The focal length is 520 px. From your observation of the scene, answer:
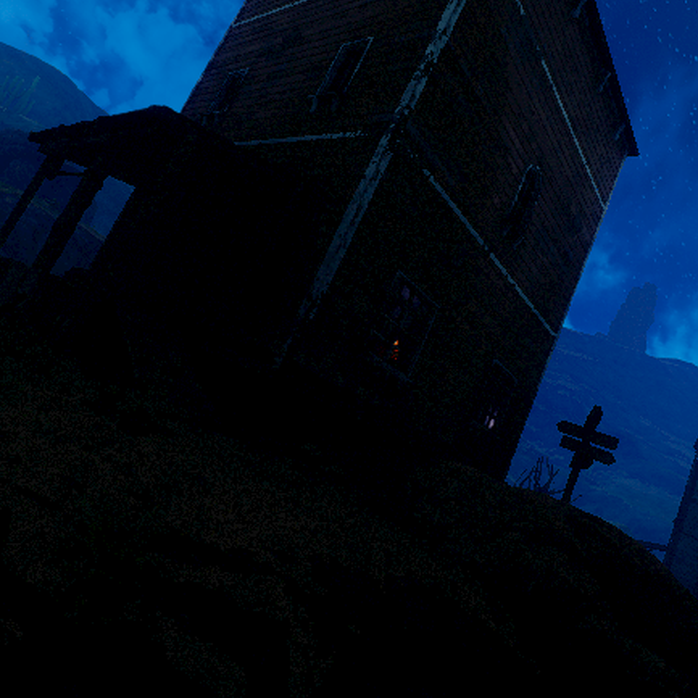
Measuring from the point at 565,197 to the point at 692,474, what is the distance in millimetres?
25494

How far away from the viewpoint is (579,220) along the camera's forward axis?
1283cm

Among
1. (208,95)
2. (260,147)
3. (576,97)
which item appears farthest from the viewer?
(208,95)

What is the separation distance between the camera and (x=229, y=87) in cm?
1248

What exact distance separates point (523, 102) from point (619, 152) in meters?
5.69

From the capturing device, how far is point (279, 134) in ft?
32.4

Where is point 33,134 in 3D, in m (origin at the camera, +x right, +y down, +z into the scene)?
(-6.65, -4.58, 11.44)

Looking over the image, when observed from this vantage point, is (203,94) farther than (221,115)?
Yes

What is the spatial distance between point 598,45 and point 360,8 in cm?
588

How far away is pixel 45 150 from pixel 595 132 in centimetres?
1278

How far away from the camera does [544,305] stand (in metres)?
12.4

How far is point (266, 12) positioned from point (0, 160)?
33.3m

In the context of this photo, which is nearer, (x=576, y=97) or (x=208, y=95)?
(x=576, y=97)

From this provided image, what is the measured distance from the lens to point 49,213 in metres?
29.2

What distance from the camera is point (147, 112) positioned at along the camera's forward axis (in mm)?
7404

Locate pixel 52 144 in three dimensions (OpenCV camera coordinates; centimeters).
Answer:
(-612, -429, 1120)

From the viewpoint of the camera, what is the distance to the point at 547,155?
36.2ft

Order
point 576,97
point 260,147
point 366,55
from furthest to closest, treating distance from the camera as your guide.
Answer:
point 576,97
point 260,147
point 366,55

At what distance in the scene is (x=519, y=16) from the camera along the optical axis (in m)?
9.27

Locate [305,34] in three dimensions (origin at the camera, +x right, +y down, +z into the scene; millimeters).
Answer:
(-877, -6711, 10903)

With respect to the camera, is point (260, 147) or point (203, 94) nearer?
point (260, 147)

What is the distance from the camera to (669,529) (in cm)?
7635

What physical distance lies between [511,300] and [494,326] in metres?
0.84
